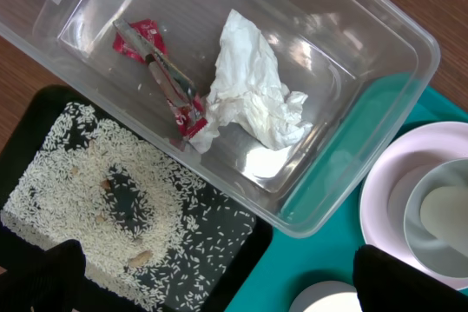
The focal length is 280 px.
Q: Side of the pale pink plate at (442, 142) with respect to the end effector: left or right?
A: right
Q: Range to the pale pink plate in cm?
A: approximately 31.0 cm
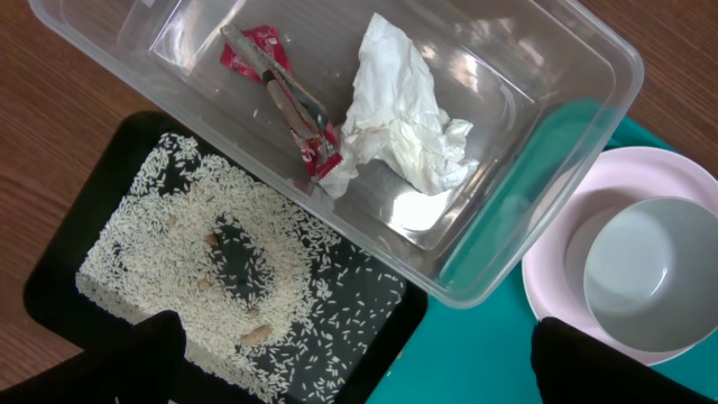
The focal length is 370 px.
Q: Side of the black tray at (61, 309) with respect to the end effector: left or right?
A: left
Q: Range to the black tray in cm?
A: approximately 29.7 cm
